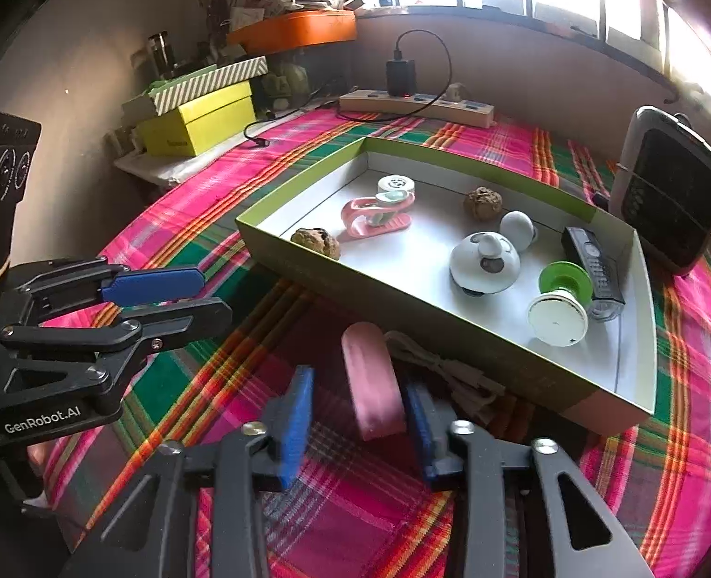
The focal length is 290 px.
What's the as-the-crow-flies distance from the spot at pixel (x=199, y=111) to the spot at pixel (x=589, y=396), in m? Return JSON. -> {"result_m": 0.545}
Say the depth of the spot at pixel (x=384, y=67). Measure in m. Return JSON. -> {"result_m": 0.483}
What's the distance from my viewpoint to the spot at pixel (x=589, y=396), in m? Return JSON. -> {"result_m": 0.079}
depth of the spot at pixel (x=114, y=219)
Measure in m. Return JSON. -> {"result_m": 0.801}
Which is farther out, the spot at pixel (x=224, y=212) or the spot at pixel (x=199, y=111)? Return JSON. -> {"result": "spot at pixel (x=199, y=111)"}
